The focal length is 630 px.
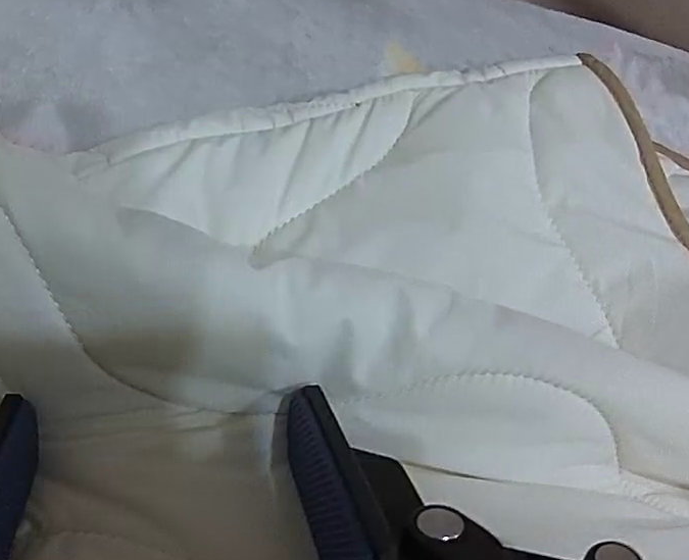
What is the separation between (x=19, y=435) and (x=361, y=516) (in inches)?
2.33

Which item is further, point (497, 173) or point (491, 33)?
point (491, 33)

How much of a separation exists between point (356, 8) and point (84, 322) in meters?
0.180

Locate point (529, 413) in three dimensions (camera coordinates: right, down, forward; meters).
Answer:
(0.040, 0.027, 0.126)

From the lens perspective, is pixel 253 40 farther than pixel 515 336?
Yes

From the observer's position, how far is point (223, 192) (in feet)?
0.446

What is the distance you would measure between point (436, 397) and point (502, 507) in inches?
1.06

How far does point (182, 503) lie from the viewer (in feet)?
0.350

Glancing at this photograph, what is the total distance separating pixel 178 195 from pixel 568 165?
0.341 ft

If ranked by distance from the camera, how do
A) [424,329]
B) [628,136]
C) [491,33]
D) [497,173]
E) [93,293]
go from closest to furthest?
[93,293]
[424,329]
[497,173]
[628,136]
[491,33]

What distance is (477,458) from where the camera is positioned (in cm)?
12.3

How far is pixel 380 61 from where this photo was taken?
22.8 cm

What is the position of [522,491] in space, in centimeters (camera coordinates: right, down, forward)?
(3.9, 4.3, 12.3)

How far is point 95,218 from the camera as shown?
10.3cm

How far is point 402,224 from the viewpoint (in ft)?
0.468

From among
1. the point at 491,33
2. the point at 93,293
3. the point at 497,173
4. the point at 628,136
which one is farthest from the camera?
the point at 491,33

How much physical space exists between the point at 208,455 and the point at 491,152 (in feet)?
0.329

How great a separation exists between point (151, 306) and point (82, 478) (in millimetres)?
36

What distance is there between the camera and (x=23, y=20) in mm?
161

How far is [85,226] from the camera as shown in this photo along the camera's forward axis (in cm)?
10.2

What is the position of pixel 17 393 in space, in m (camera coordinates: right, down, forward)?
(-0.057, 0.021, 0.101)

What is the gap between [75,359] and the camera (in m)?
0.107

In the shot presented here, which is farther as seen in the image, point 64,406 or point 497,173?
point 497,173
